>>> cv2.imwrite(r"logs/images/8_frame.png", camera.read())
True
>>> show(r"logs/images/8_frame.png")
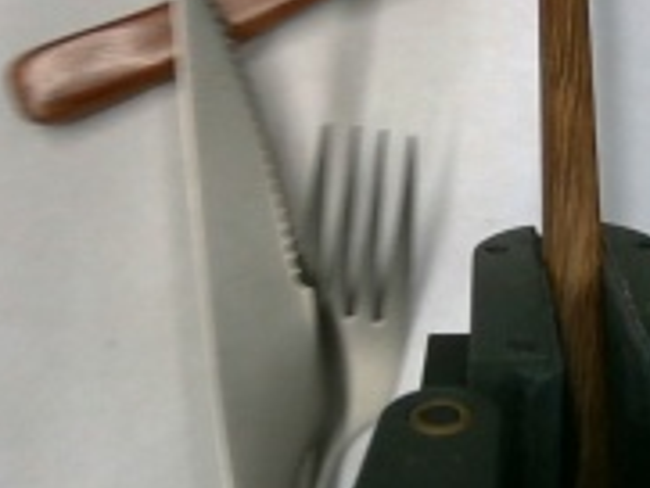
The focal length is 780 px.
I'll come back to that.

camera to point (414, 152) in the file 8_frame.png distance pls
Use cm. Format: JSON {"estimate_cm": 17.0}
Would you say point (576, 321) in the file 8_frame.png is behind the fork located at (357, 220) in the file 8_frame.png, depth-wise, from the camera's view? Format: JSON {"estimate": false}
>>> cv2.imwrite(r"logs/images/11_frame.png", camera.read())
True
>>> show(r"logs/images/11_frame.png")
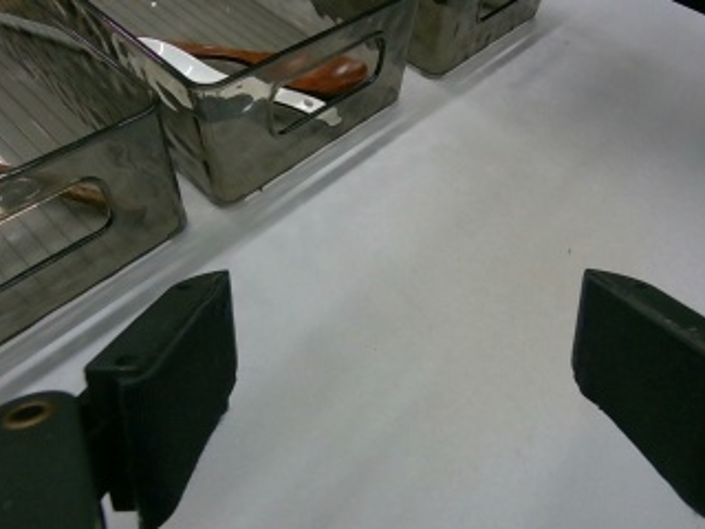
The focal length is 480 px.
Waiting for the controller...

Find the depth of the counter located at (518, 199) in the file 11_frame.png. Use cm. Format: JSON {"estimate_cm": 28.3}
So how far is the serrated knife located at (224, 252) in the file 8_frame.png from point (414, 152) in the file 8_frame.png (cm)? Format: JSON {"estimate_cm": 4.6}
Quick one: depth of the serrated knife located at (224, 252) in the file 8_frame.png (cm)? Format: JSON {"estimate_cm": 15.7}
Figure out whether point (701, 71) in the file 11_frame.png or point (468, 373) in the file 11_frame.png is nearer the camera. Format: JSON {"estimate": "point (468, 373) in the file 11_frame.png"}
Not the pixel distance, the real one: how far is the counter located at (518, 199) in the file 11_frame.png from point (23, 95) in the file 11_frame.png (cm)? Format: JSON {"estimate_cm": 30.1}
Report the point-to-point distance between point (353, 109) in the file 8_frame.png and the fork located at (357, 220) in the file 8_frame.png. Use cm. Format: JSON {"estimate_cm": 2.5}
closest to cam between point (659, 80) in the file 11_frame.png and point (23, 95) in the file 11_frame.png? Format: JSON {"estimate": "point (23, 95) in the file 11_frame.png"}
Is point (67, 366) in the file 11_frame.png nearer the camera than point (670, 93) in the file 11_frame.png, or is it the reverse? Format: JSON {"estimate": "point (67, 366) in the file 11_frame.png"}
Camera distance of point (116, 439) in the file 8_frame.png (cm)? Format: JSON {"estimate_cm": 17.0}
